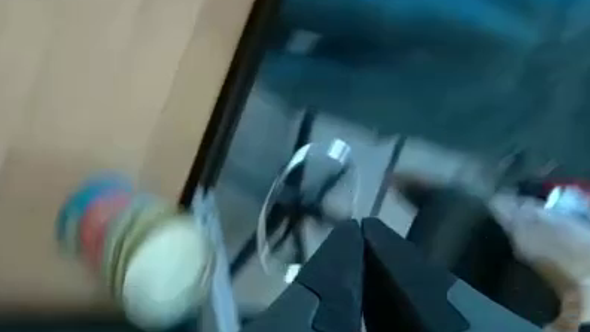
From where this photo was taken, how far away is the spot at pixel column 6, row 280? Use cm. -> 33.3
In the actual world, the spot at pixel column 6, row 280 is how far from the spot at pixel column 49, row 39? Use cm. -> 16.6
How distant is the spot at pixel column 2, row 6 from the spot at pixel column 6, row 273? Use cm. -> 17.5
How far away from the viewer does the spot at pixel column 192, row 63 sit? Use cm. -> 39.1
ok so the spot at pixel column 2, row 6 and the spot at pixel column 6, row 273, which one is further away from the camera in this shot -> spot at pixel column 6, row 273
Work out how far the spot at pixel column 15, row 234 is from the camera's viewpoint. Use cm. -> 32.8
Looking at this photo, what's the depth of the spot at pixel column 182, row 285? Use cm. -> 31.8
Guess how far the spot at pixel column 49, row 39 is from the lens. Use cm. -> 30.8
